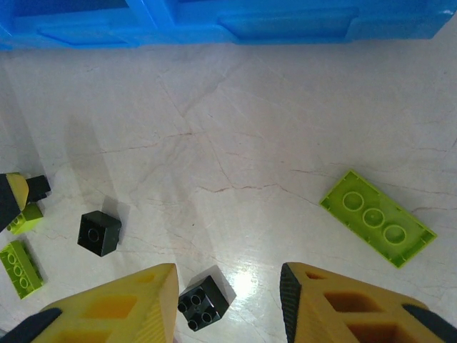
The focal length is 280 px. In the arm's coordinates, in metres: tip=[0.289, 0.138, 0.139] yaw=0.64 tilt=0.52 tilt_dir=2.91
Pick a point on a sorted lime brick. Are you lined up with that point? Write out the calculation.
Sorted lime brick: at (395, 234)
Where the gripper would land: (287, 207)
Gap right in the image ~ 0.070 m
Gap up in the image ~ -0.011 m
Image right, in the arm's axes = (cos(yaw), sin(yaw)) = (cos(0.64), sin(0.64)) = (0.802, 0.597)
Image up, in the arm's axes = (-sin(yaw), cos(yaw)) = (-0.597, 0.802)
Move = gap right * image right + gap up * image up = 0.070 * (0.802, 0.597) + (-0.011) * (-0.597, 0.802) = (0.063, 0.033) m
Goal = tip + move = (0.289, 0.138) + (0.063, 0.033) = (0.352, 0.171) m
Length of the move = sqrt(0.063**2 + 0.033**2) = 0.071 m
Lined up (within 0.02 m)? 0.071 >= 0.02, so no
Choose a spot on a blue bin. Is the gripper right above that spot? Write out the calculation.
Blue bin: at (78, 24)
Where the gripper would land: (287, 207)
Gap right in the image ~ -0.137 m
Gap up in the image ~ 0.134 m
Image right, in the arm's axes = (cos(yaw), sin(yaw)) = (cos(0.64), sin(0.64)) = (0.802, 0.597)
Image up, in the arm's axes = (-sin(yaw), cos(yaw)) = (-0.597, 0.802)
Move = gap right * image right + gap up * image up = -0.137 * (0.802, 0.597) + 0.134 * (-0.597, 0.802) = (-0.190, 0.026) m
Goal = tip + move = (0.289, 0.138) + (-0.190, 0.026) = (0.099, 0.164) m
Length of the move = sqrt((-0.190)**2 + 0.026**2) = 0.192 m
Lined up (within 0.02 m)? 0.192 >= 0.02, so no
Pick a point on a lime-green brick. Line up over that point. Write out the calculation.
Lime-green brick: at (31, 216)
Where the gripper would land: (287, 207)
Gap right in the image ~ -0.279 m
Gap up in the image ~ -0.024 m
Image right, in the arm's axes = (cos(yaw), sin(yaw)) = (cos(0.64), sin(0.64)) = (0.802, 0.597)
Image up, in the arm's axes = (-sin(yaw), cos(yaw)) = (-0.597, 0.802)
Move = gap right * image right + gap up * image up = -0.279 * (0.802, 0.597) + (-0.024) * (-0.597, 0.802) = (-0.209, -0.186) m
Goal = tip + move = (0.289, 0.138) + (-0.209, -0.186) = (0.080, -0.048) m
Length of the move = sqrt((-0.209)**2 + (-0.186)**2) = 0.280 m
Lined up already (within 0.02 m)? 0.280 >= 0.02, so no
